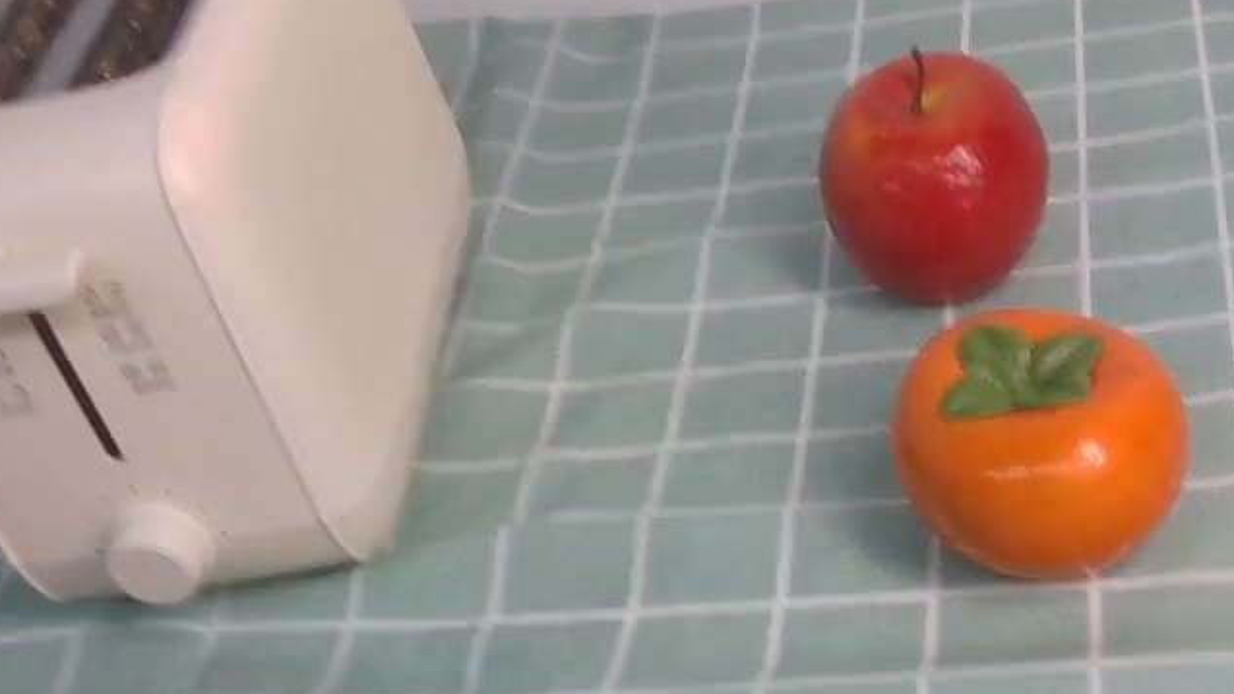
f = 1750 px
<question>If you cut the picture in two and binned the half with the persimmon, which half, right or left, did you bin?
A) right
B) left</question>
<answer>A</answer>
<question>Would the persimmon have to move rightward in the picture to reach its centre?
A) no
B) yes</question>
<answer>A</answer>
